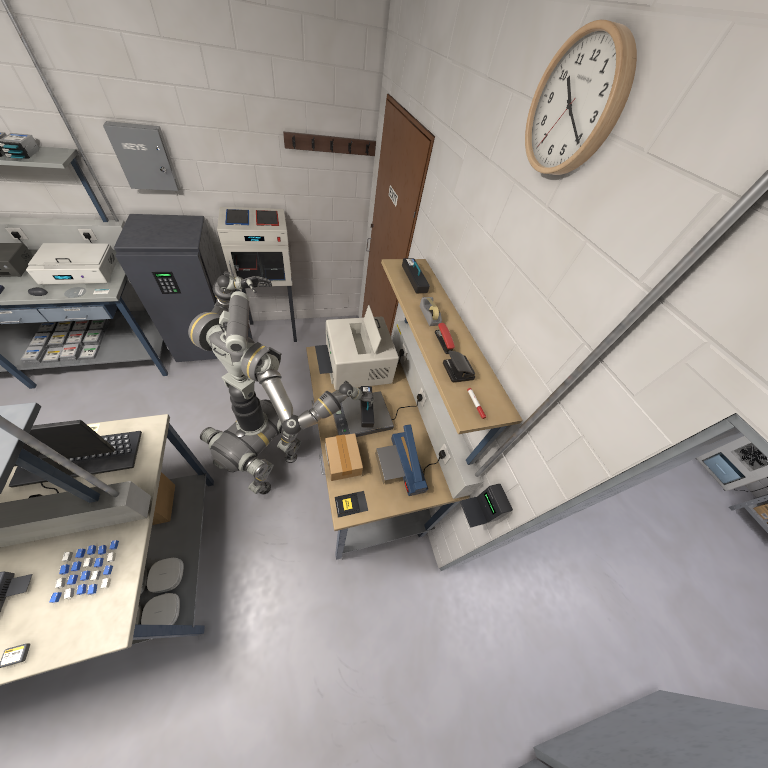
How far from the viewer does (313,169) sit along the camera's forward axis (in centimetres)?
246.7

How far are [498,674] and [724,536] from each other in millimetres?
2431

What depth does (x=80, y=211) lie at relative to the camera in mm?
2298

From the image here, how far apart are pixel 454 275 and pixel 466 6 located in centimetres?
100.3

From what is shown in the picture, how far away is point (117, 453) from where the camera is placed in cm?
147.6

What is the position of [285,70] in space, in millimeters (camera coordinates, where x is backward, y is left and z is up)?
(-1999, 640, 2038)

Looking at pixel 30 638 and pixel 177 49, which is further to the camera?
pixel 177 49

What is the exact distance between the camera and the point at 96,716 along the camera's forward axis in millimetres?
1563

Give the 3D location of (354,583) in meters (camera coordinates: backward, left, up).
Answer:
(-2.071, 0.199, -1.344)

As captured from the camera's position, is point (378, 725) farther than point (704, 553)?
No

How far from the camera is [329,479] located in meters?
1.573

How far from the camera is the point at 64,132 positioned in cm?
196.4

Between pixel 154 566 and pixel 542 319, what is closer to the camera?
pixel 542 319

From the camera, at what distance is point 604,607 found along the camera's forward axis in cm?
219.9

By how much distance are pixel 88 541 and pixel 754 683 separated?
4.006 metres

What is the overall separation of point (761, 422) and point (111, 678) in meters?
2.848

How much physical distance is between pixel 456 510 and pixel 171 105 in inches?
123.18

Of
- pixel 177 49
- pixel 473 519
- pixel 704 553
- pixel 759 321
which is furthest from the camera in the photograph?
pixel 704 553

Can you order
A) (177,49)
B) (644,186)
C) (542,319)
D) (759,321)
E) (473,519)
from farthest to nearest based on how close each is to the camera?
(177,49) > (473,519) > (542,319) > (644,186) > (759,321)

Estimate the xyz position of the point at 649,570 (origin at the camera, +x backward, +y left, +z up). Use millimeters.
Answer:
(-2403, -2075, -1458)

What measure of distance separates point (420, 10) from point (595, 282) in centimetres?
180.4

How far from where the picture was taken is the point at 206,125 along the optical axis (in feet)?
6.912

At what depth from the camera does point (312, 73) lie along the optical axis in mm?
2041
